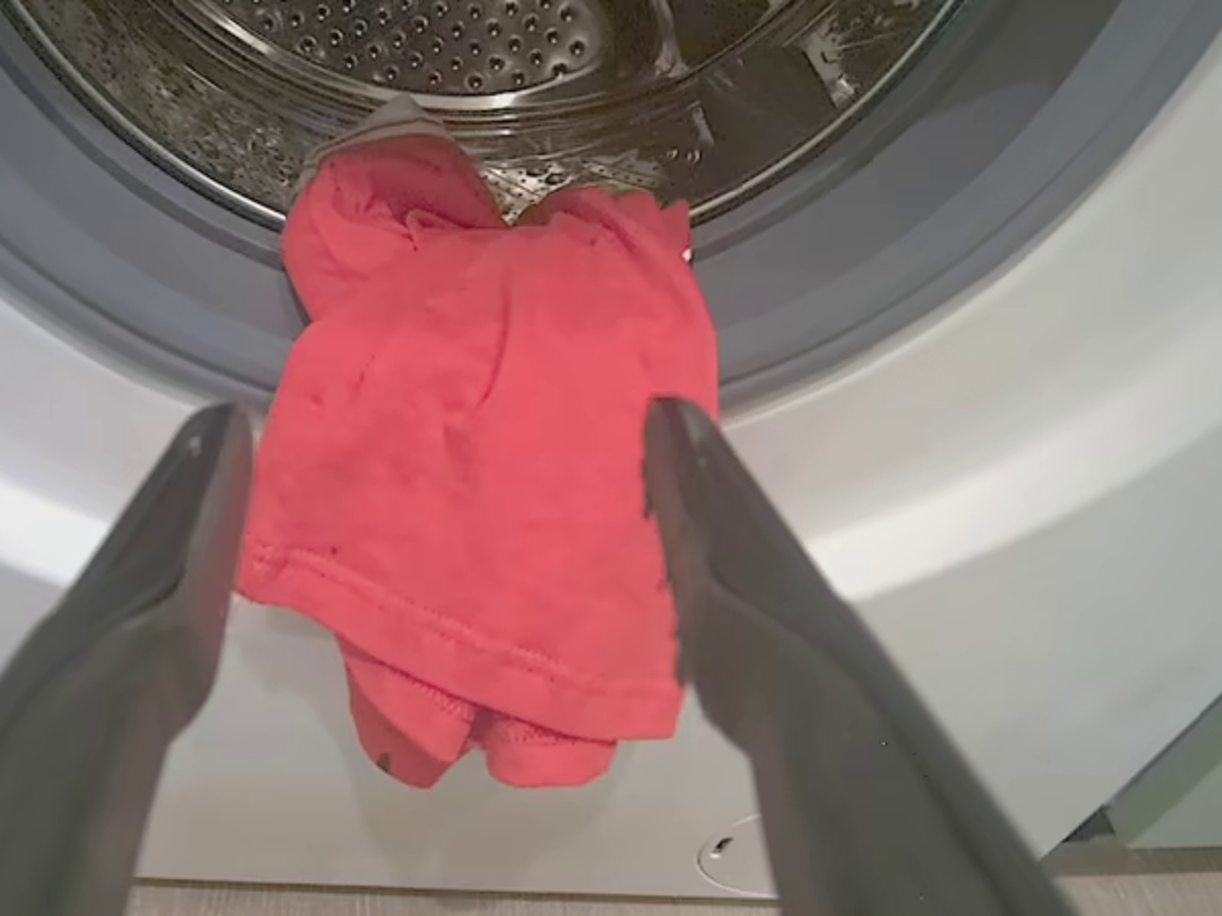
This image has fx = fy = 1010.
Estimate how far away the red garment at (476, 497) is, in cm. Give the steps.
Real size: about 15.5 cm
Endpoints: (445, 767), (508, 226)
Apparent size = sqrt((508 - 445)^2 + (767 - 226)^2) = 545 px
Depth = focal length * real size / apparent size = 1010 * 15.5 / 545 = 28.7 cm
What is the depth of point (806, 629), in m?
0.08
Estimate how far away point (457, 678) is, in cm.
26.7
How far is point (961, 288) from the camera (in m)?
0.27
